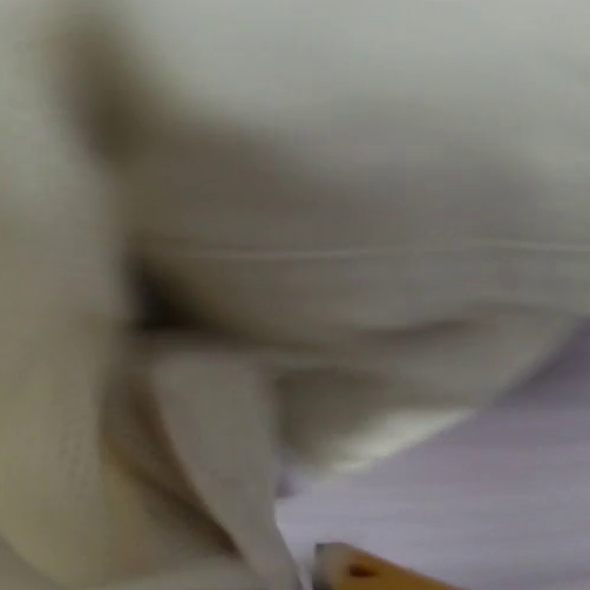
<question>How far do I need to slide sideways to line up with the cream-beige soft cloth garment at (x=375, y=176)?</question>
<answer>0.016 m to the right</answer>
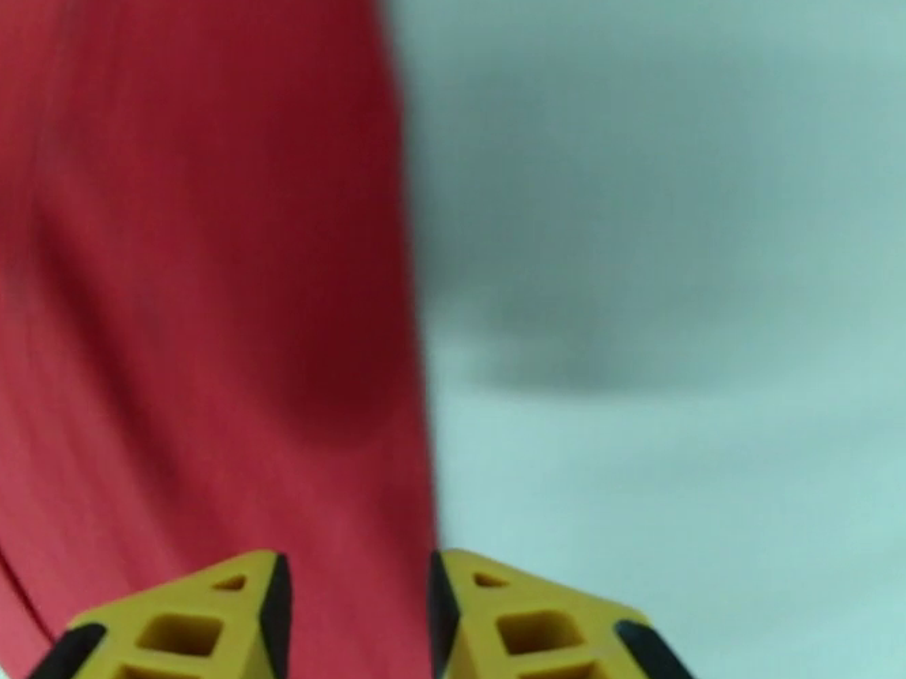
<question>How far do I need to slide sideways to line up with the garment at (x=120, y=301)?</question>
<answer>0.064 m to the left</answer>
